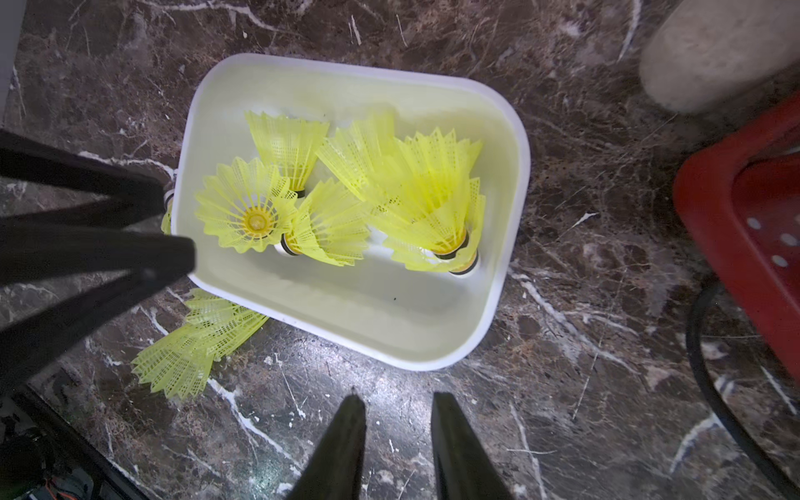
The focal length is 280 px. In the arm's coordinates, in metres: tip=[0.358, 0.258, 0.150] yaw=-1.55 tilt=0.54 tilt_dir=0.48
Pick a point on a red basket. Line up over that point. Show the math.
Red basket: at (718, 211)
Where the gripper would land: (442, 321)
Gap right in the picture ~ 0.155 m
Gap up in the picture ~ 0.072 m
Picture right, in the arm's axes = (cos(yaw), sin(yaw)) = (cos(-1.55), sin(-1.55)) = (0.021, -1.000)
Picture up, in the arm's axes = (-sin(yaw), cos(yaw)) = (1.000, 0.021)
Move = gap right * picture right + gap up * picture up = 0.155 * (0.021, -1.000) + 0.072 * (1.000, 0.021) = (0.075, -0.153) m
Goal = tip + move = (0.358, 0.258) + (0.075, -0.153) = (0.433, 0.105) m
Length of the move = sqrt(0.075**2 + (-0.153)**2) = 0.170 m
Lined up before the move (within 0.02 m)? 0.170 >= 0.02, so no
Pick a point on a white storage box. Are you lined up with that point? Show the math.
White storage box: at (412, 318)
Where the gripper would land: (442, 321)
Gap right in the picture ~ -0.025 m
Gap up in the picture ~ 0.000 m
Picture right, in the arm's axes = (cos(yaw), sin(yaw)) = (cos(-1.55), sin(-1.55)) = (0.021, -1.000)
Picture up, in the arm's axes = (-sin(yaw), cos(yaw)) = (1.000, 0.021)
Move = gap right * picture right + gap up * picture up = -0.025 * (0.021, -1.000) + 0.000 * (1.000, 0.021) = (-0.001, 0.025) m
Goal = tip + move = (0.358, 0.258) + (-0.001, 0.025) = (0.357, 0.283) m
Length of the move = sqrt((-0.001)**2 + 0.025**2) = 0.025 m
Lined up (within 0.02 m)? 0.025 >= 0.02, so no
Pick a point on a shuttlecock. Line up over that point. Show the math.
Shuttlecock: at (246, 211)
Where the gripper would land: (442, 321)
Gap right in the picture ~ -0.146 m
Gap up in the picture ~ 0.078 m
Picture right, in the arm's axes = (cos(yaw), sin(yaw)) = (cos(-1.55), sin(-1.55)) = (0.021, -1.000)
Picture up, in the arm's axes = (-sin(yaw), cos(yaw)) = (1.000, 0.021)
Move = gap right * picture right + gap up * picture up = -0.146 * (0.021, -1.000) + 0.078 * (1.000, 0.021) = (0.075, 0.148) m
Goal = tip + move = (0.358, 0.258) + (0.075, 0.148) = (0.433, 0.406) m
Length of the move = sqrt(0.075**2 + 0.148**2) = 0.166 m
Lined up before the move (within 0.02 m)? 0.166 >= 0.02, so no
